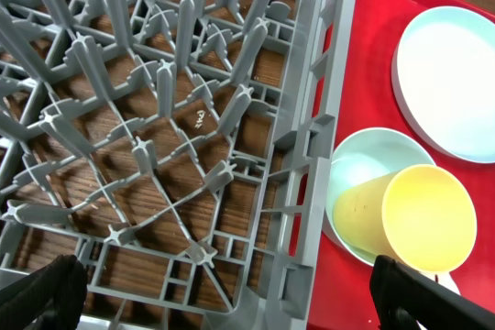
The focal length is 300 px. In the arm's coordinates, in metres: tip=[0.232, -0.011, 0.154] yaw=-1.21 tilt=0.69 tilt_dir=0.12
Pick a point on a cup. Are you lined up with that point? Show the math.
Cup: pixel (420, 220)
Where the gripper would land if lowered vertically: (200, 251)
Gap right in the picture ≈ 0.176 m
Gap up in the picture ≈ 0.020 m
Picture right, in the arm's axes = (cos(yaw), sin(yaw)) = (cos(-1.21), sin(-1.21)) = (0.353, -0.936)
Picture up, in the arm's axes = (-sin(yaw), cos(yaw)) = (0.936, 0.353)
Move = gap right × picture right + gap up × picture up = 0.176 × (0.353, -0.936) + 0.020 × (0.936, 0.353) = (0.081, -0.158) m
Target = tip + move = (0.232, -0.011) + (0.081, -0.158) = (0.313, -0.169) m
Length of the move = √(0.081² + (-0.158)²) = 0.178 m
Lined up (within 0.02 m)? 0.178 ≥ 0.02, so no
